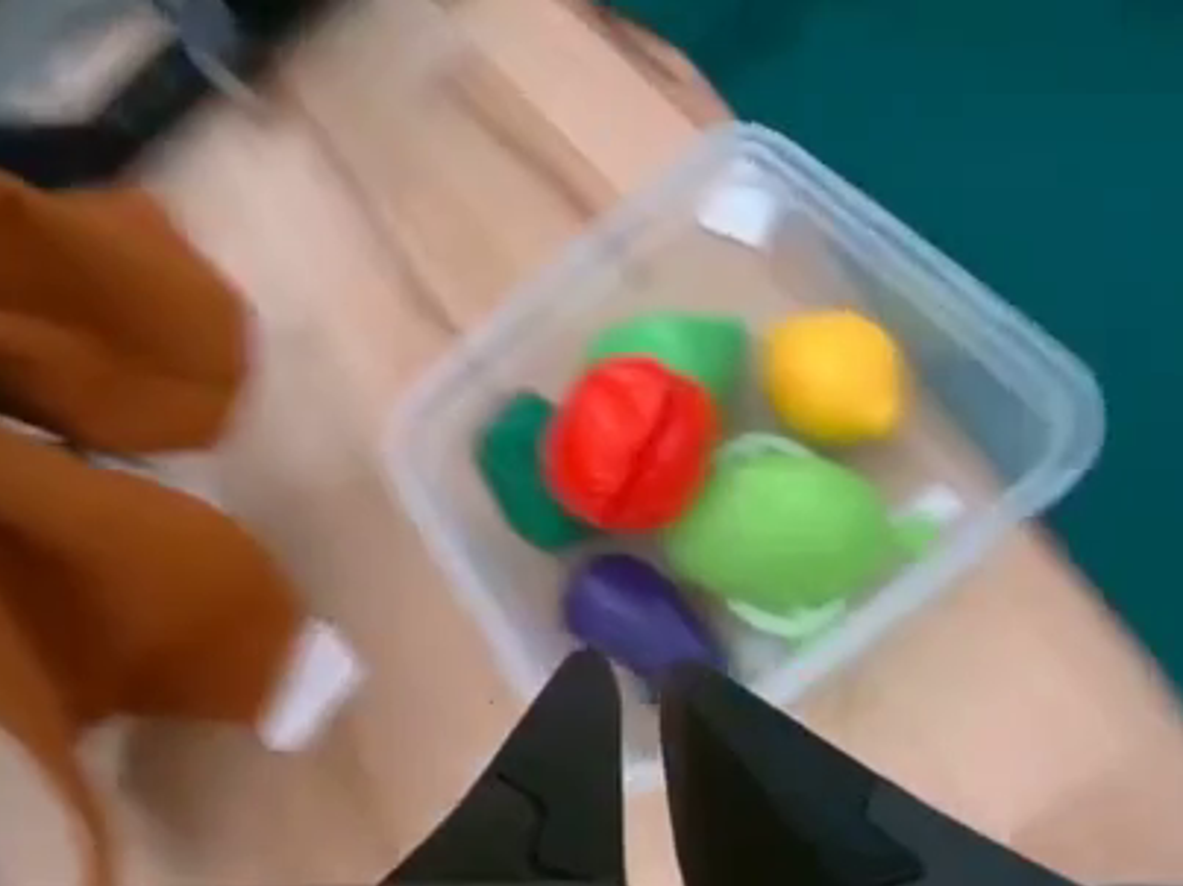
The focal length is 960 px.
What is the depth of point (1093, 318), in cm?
30.6
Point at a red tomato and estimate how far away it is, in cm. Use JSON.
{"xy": [635, 423], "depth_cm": 27.7}
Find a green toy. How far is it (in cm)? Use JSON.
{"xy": [694, 341], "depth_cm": 32.6}
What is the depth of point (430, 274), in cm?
44.5
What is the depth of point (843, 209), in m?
0.284
